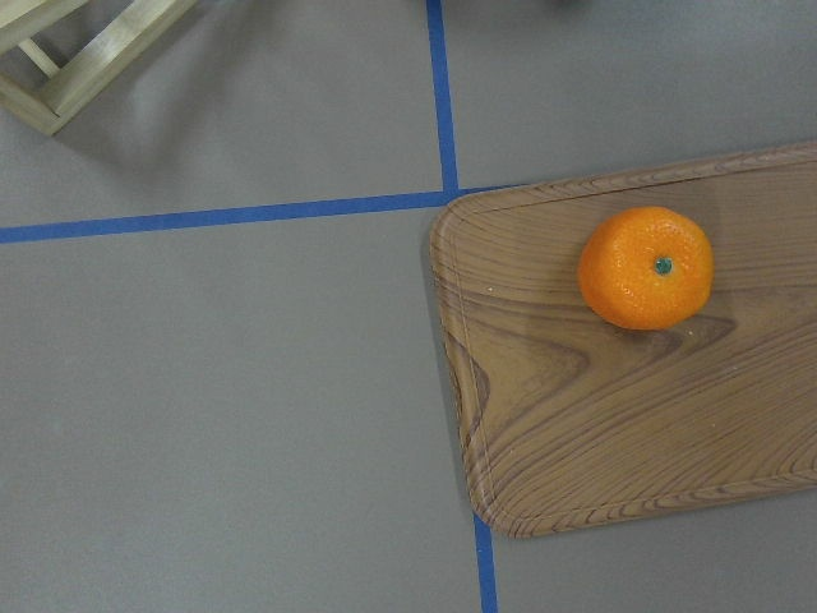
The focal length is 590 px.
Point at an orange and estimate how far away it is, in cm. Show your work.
Location: (644, 270)
Edges: (645, 207), (645, 330)
Apparent span = 330 - 207 = 123 px
Real span ≈ 6.9 cm
Distance from the camera = focal length * real span / apparent span = 590 * 6.9 / 123 = 33.1 cm
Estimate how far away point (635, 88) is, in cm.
39.0
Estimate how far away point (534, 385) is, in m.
0.367
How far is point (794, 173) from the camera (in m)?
0.379
